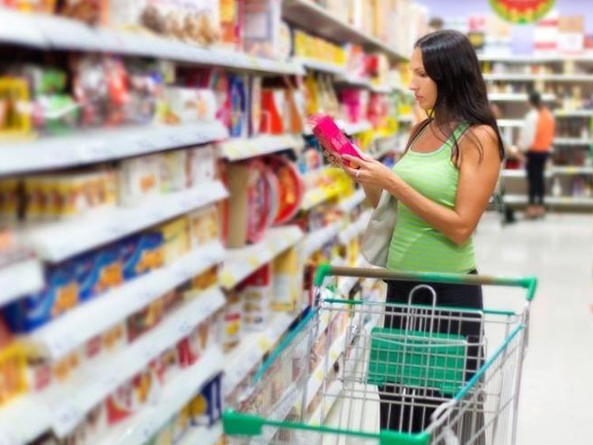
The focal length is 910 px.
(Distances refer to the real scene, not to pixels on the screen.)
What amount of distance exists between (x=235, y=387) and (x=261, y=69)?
3.57 feet

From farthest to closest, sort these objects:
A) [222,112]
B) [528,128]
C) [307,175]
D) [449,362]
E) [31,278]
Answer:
[528,128] → [307,175] → [222,112] → [449,362] → [31,278]

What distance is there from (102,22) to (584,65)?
43.0 ft

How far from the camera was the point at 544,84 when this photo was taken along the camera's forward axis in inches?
537

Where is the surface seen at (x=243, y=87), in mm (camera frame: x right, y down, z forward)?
(-188, -473, 3174)

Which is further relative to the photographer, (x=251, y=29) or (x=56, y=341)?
(x=251, y=29)

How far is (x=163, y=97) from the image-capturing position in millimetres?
2297

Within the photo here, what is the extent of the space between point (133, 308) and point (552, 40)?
1243 centimetres

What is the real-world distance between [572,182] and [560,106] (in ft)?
3.75

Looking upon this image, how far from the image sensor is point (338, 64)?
4.86 metres

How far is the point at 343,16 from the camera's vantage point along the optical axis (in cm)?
505

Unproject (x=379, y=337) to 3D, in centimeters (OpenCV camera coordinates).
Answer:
(22, 31, 246)

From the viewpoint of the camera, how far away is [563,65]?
13.6 metres

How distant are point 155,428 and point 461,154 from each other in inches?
44.1

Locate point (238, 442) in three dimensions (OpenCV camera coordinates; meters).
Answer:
(-0.12, 0.46, 1.90)

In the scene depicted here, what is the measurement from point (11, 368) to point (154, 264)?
624mm

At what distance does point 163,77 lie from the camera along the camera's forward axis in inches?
91.2

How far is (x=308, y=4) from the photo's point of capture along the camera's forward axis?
13.5ft

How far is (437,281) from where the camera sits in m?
2.50

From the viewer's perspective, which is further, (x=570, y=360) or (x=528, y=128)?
(x=528, y=128)

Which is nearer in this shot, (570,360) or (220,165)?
(220,165)

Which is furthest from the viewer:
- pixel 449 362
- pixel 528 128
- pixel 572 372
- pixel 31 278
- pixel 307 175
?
pixel 528 128

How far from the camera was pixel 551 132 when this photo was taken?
11.9 metres
